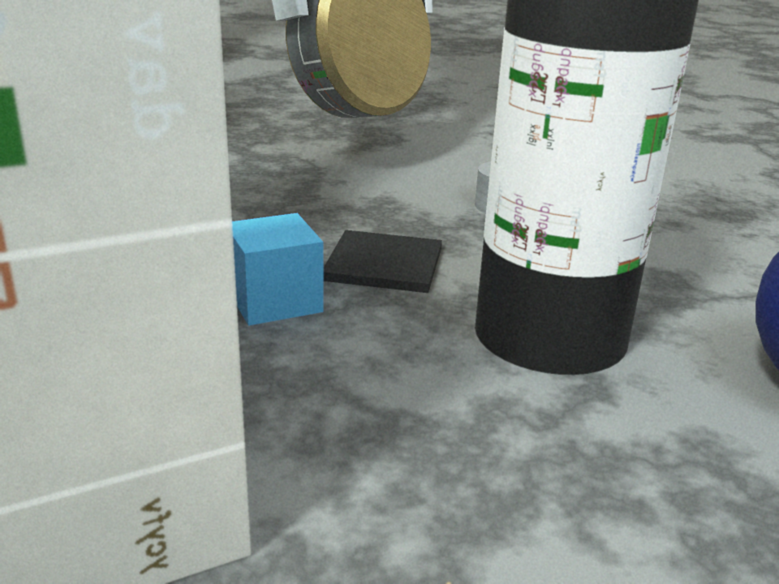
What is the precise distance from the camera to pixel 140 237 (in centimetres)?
16.0

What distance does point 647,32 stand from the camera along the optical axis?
240mm

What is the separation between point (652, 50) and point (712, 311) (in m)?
0.141

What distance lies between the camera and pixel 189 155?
15.8 cm

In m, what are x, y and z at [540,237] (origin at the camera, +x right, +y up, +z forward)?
(0.051, 0.019, 0.273)

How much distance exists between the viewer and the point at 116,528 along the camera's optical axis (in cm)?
18.8

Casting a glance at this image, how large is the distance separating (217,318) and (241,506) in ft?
0.180

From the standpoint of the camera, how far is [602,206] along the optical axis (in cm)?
26.4

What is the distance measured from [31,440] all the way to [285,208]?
10.65 inches

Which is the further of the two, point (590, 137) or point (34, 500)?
point (590, 137)

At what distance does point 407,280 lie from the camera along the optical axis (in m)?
0.348

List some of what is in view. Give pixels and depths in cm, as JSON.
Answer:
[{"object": "tile", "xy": [383, 261], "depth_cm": 36.3}]

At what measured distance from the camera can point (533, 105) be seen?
0.846 ft

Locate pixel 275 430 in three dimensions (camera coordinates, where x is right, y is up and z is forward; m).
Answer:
(-0.037, -0.044, 0.260)

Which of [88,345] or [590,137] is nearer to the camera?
[88,345]

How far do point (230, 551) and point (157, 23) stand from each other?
0.131 meters

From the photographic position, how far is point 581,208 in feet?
0.869

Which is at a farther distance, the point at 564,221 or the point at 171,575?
the point at 564,221
